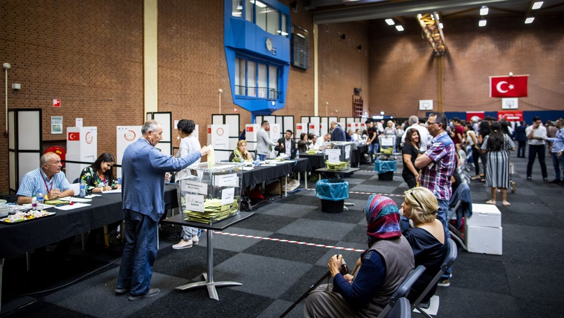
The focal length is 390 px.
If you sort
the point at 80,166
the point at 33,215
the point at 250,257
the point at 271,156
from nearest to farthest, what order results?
the point at 33,215, the point at 250,257, the point at 80,166, the point at 271,156

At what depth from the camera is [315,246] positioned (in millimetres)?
4793

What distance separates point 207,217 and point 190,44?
9.37 metres

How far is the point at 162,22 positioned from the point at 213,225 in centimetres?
874

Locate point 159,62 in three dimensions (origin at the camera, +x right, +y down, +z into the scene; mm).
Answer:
(-3270, -2585, 10320)

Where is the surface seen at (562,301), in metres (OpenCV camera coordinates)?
(2.36, 1.20, 3.25)

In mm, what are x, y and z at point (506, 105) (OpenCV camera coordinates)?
(13081, -3089, 22438)

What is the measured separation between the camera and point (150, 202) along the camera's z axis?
324cm

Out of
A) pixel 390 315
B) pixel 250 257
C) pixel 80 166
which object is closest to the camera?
pixel 390 315

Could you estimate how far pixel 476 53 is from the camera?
22.9 m

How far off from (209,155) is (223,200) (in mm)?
389

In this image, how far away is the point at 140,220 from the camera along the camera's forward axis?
324 centimetres

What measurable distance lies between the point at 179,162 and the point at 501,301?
2.96 m

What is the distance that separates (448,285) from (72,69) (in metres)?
8.03

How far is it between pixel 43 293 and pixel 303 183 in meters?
6.97

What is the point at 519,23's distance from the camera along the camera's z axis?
2180 cm

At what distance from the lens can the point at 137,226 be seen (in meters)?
3.27

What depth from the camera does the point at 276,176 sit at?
7387 mm

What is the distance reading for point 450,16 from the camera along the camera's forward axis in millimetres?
22938

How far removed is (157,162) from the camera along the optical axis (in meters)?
3.18

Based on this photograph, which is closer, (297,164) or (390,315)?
(390,315)

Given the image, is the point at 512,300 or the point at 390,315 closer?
the point at 390,315

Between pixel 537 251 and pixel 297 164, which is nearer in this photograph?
pixel 537 251
